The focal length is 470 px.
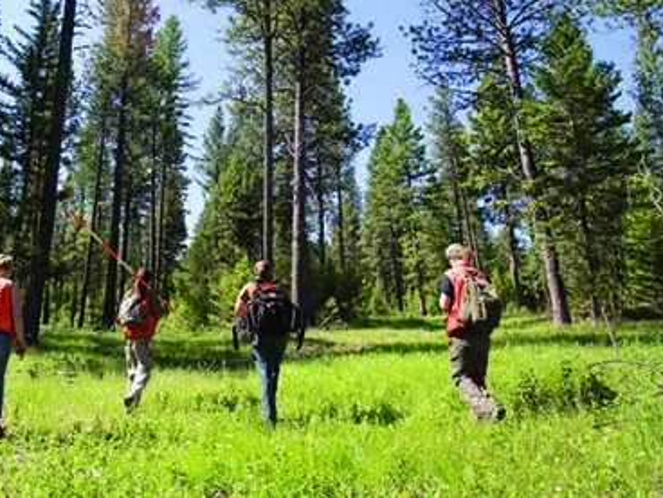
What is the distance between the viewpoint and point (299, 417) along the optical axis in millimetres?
5498

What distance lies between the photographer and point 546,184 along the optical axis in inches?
633

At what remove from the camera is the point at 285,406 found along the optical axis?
5.97 meters

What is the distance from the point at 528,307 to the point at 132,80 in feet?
91.5

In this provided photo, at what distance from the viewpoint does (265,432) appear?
4679 millimetres

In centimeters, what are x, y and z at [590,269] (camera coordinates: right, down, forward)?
(758, 63, 1621)

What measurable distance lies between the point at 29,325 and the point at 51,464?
7.74m

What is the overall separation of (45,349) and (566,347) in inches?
419

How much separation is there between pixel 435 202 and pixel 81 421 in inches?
1299

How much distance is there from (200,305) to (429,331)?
29.4ft

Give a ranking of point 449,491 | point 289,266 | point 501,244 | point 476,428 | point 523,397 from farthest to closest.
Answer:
point 501,244, point 289,266, point 523,397, point 476,428, point 449,491

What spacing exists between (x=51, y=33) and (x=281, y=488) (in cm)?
2208

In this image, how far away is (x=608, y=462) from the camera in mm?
3637

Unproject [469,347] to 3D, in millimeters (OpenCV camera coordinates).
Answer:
(1364, 1017, 5286)

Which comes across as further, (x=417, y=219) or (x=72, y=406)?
(x=417, y=219)

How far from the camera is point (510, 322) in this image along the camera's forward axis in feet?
68.0

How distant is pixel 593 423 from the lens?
4658 mm

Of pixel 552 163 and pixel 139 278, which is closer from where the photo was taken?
pixel 139 278

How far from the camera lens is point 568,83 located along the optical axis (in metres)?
17.8

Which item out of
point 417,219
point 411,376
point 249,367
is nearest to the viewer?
point 411,376

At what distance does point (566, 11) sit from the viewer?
15.7 meters

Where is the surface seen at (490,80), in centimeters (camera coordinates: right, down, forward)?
(553, -611, 1862)

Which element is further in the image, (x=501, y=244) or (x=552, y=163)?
(x=501, y=244)
